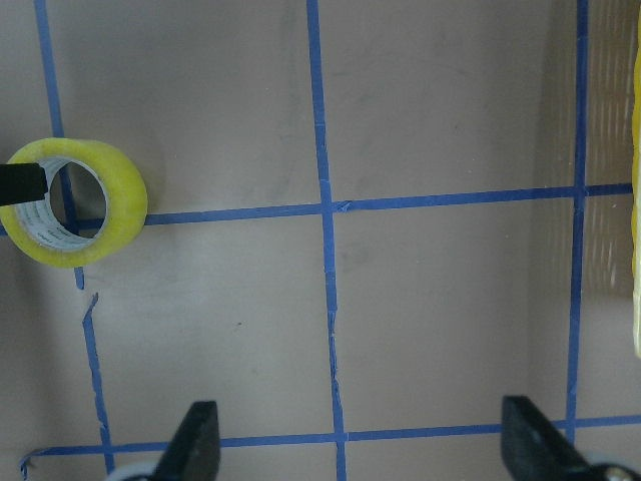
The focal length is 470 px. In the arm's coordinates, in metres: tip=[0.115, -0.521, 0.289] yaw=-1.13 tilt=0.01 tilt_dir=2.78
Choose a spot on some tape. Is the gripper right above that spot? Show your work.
Tape: pixel (32, 225)
Spot straight below the gripper: (339, 268)
Error right in the image ≈ -0.271 m
Error up in the image ≈ 0.049 m
Image right, in the arm's axes = (cos(yaw), sin(yaw)) = (cos(-1.13), sin(-1.13)) = (0.427, -0.904)
Image up, in the arm's axes = (-sin(yaw), cos(yaw)) = (0.904, 0.427)
Move = error right * image right + error up * image up = -0.271 * (0.427, -0.904) + 0.049 * (0.904, 0.427) = (-0.071, 0.266) m
New position = tip + move = (0.115, -0.521) + (-0.071, 0.266) = (0.044, -0.255) m
Distance to move = sqrt((-0.071)^2 + 0.266^2) = 0.275 m
Lined up (within 0.02 m)? 0.275 >= 0.02, so no
